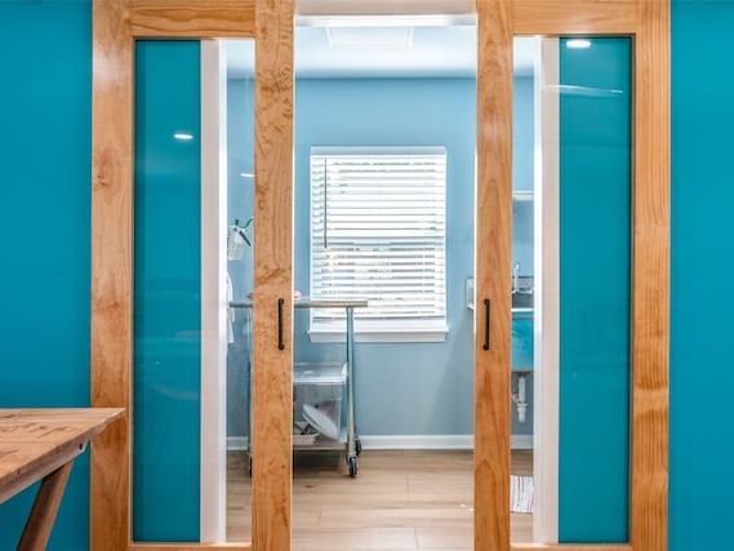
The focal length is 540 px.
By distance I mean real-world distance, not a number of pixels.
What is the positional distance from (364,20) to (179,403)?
1.53 meters

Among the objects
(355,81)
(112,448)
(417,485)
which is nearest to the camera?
(112,448)

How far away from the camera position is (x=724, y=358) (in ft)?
6.18

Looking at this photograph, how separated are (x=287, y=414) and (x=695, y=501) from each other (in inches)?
57.8

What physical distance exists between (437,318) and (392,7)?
7.56ft

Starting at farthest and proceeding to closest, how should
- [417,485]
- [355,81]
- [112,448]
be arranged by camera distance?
[355,81], [417,485], [112,448]

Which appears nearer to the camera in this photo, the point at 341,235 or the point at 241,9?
the point at 241,9

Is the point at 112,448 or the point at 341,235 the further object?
the point at 341,235

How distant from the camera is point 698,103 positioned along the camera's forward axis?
1.88 meters

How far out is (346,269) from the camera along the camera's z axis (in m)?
3.82

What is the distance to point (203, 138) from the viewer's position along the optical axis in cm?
191

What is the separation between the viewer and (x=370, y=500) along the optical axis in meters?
2.84

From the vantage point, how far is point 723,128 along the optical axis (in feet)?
6.18

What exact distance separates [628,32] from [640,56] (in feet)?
0.30

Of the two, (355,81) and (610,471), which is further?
(355,81)

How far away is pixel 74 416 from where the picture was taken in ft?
5.24

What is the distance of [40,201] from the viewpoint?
1.93 m

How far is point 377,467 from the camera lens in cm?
333

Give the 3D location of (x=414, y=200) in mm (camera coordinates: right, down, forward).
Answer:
(337, -528, 3786)

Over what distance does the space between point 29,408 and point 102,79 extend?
1.15 meters

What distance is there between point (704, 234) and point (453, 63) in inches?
82.8

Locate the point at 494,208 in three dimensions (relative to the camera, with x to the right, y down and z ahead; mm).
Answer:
(443, -233, 1857)

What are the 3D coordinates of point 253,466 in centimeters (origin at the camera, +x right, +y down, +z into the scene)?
(-39, 66, 187)
